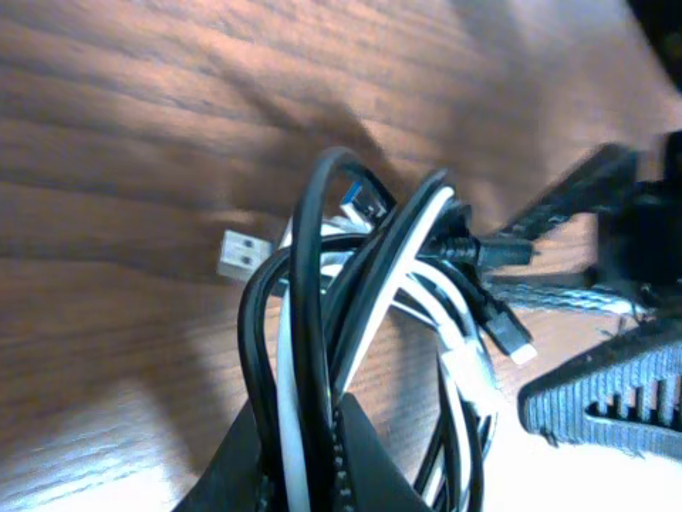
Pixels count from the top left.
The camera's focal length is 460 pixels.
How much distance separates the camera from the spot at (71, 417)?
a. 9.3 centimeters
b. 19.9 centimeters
a
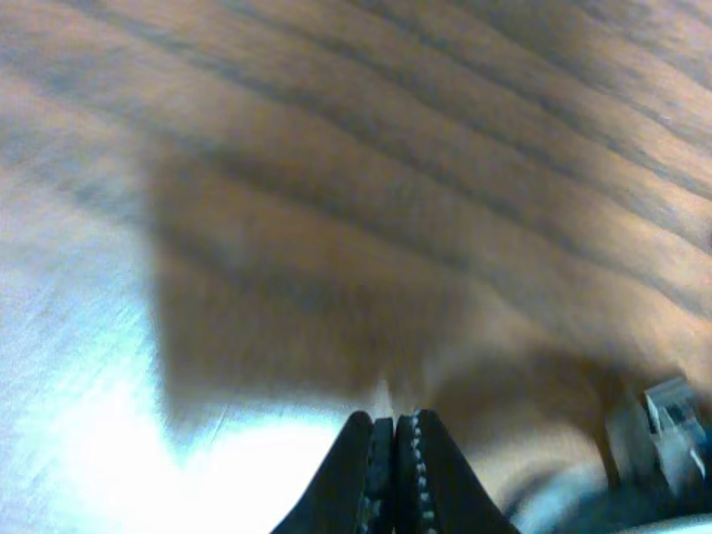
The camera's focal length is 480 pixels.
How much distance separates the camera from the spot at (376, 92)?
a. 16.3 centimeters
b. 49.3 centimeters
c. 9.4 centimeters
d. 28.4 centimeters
c
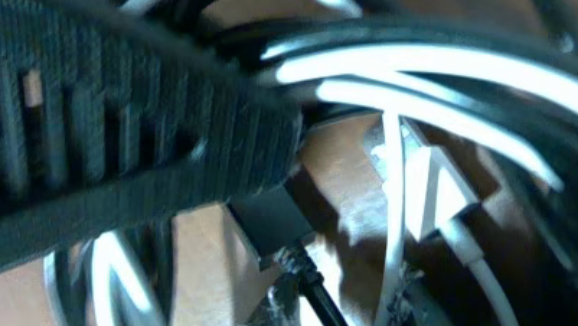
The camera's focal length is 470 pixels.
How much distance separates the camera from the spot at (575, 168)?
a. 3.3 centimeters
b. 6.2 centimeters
b
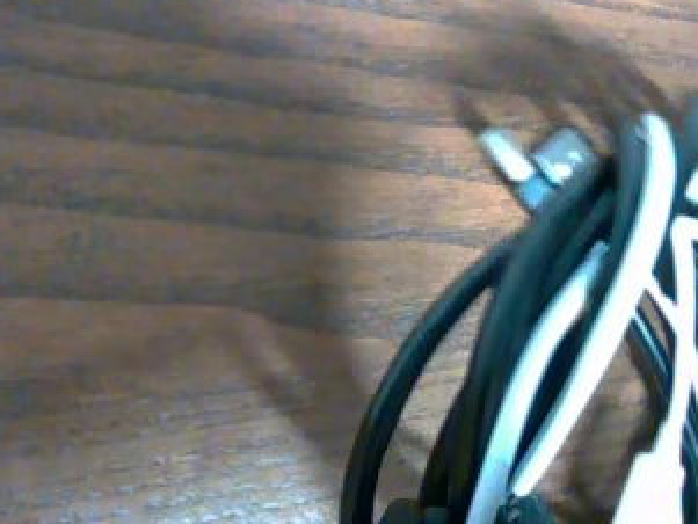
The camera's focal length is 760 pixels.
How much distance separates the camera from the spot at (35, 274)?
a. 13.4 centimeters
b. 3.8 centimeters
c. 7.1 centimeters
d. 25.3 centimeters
a
